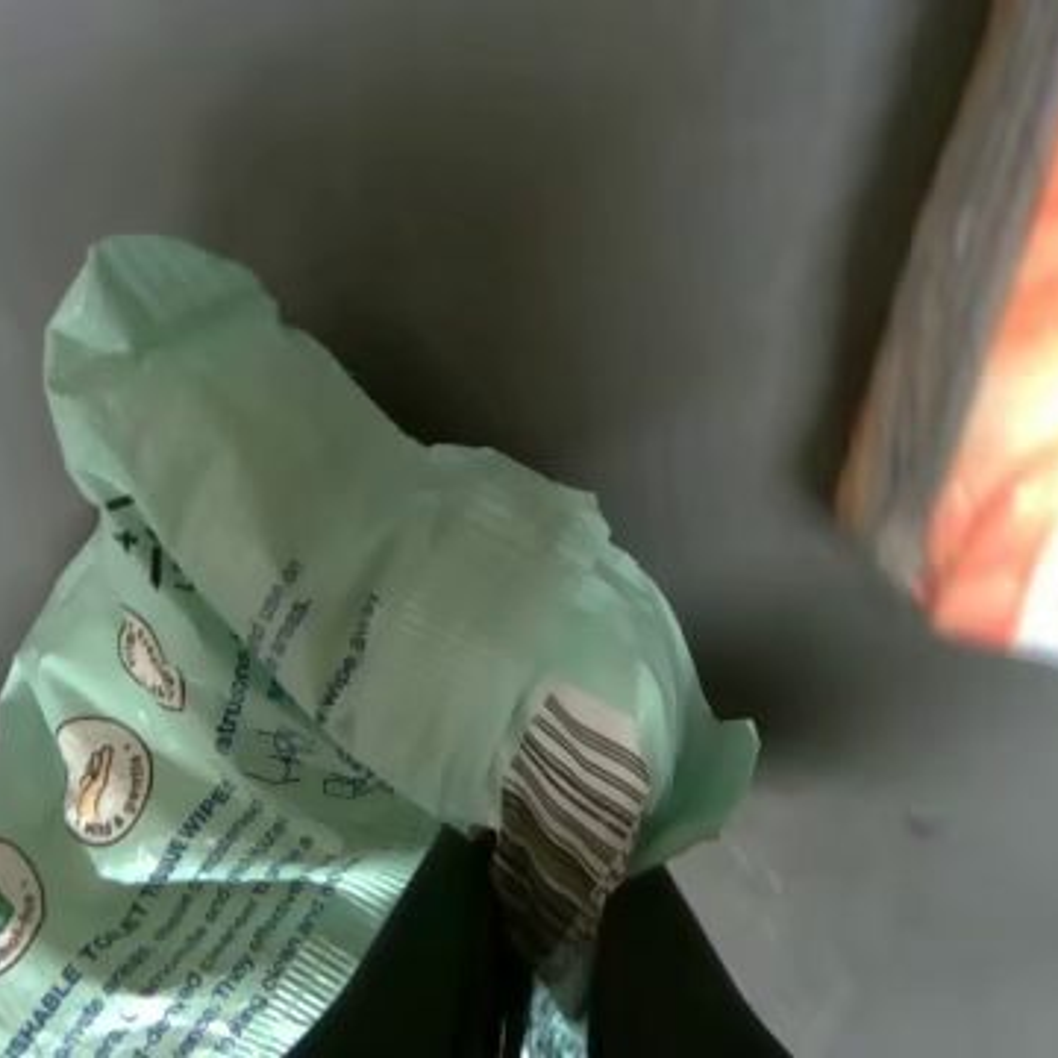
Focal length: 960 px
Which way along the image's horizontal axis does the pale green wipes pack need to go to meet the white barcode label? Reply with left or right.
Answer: Right
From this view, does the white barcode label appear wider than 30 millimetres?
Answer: No
